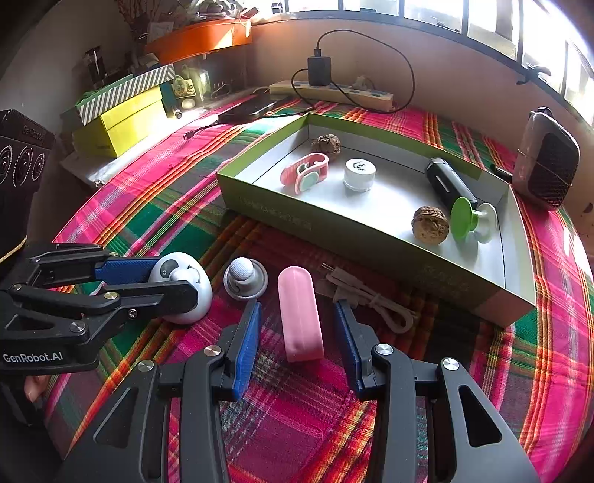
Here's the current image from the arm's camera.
<question>If I'm looking through this camera, how far away is the box located at (390, 252) in millimetres?</question>
<answer>121 millimeters</answer>
<question>Is point (471, 179) more in the foreground than point (289, 278)? Answer yes or no.</question>
<answer>No</answer>
<question>Need the closer of point (381, 348) and the pink case located at (300, 314) to the camera.</question>
<answer>Point (381, 348)</answer>
<question>Checking: how far is the white dome located at (204, 289) from my camera right now in millimetres?</question>
<answer>124 millimeters</answer>
<question>Please report the distance between the lens and point (326, 101). I need it in millimetres.</question>
<answer>375 millimeters</answer>
<question>Which of point (313, 78) or point (315, 270) is the shorter distance from the camera?</question>
<answer>Point (315, 270)</answer>
<question>Quick one: depth of point (113, 209) in millimetres?</question>
<answer>205 millimeters</answer>
<question>what is distance between the white dome located at (204, 289) and the pink case located at (300, 314)
I need it in millimetres.</question>
<answer>59 millimeters</answer>
